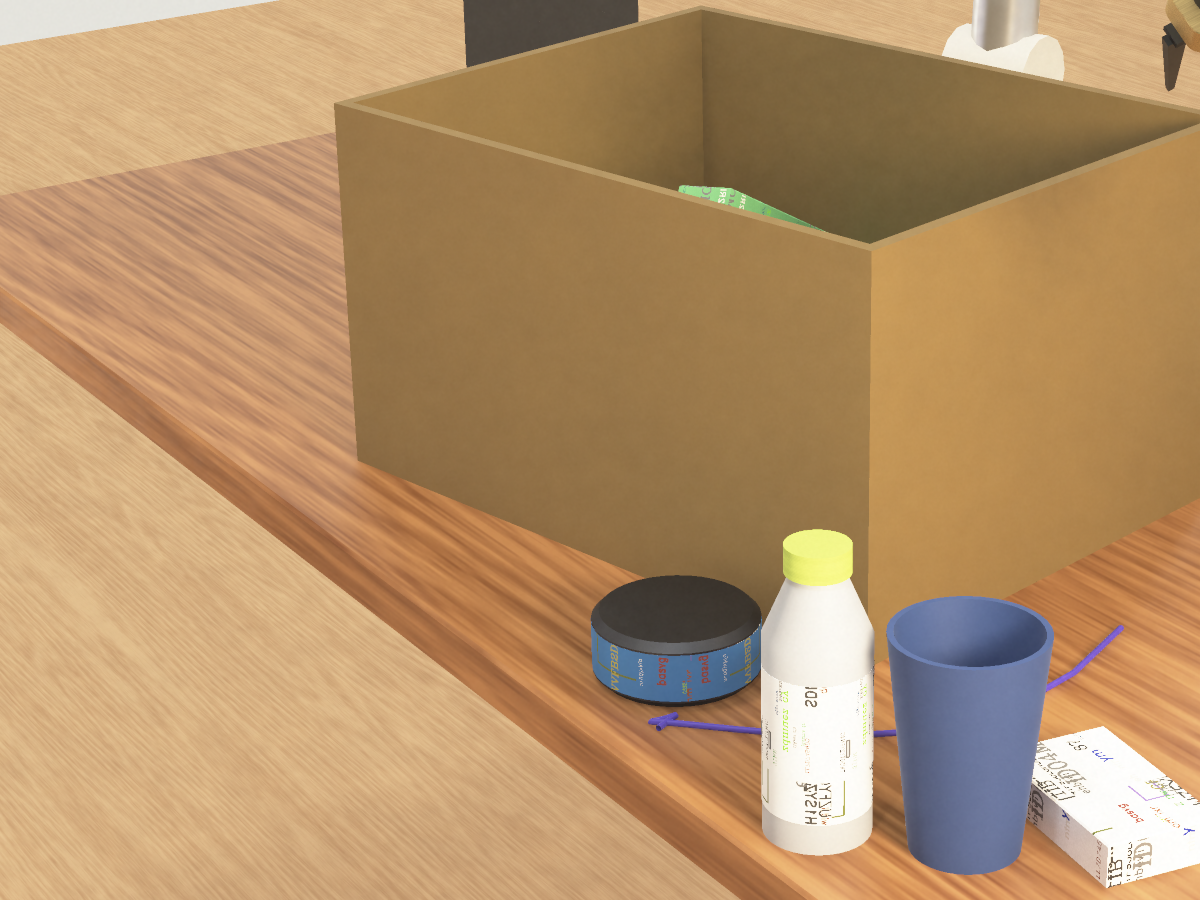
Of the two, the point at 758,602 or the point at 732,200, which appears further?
the point at 732,200

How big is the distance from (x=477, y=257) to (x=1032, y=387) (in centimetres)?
31.3

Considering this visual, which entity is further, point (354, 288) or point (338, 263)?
point (338, 263)

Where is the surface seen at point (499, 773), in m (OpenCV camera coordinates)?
(-0.106, 0.341, 2.924)

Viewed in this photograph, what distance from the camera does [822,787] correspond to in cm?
121.2

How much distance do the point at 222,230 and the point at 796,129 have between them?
53.8 centimetres

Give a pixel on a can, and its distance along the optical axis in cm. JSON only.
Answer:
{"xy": [676, 640], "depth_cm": 134.7}

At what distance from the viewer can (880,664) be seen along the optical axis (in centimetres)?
139.4

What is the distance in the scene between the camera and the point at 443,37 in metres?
5.842

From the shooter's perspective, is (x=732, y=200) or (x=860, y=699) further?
(x=732, y=200)

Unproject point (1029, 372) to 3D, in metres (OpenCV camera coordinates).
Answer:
(0.220, -0.040, 1.422)

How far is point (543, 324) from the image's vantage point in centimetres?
149.5

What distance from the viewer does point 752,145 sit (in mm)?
1756

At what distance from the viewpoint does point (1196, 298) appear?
1.516 m

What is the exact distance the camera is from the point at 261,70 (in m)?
5.632

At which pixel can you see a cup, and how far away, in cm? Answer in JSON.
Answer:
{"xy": [967, 726], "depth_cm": 117.1}

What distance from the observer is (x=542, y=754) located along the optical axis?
2959 millimetres

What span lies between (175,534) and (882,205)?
197.5 centimetres

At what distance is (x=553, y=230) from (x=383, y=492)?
0.742ft
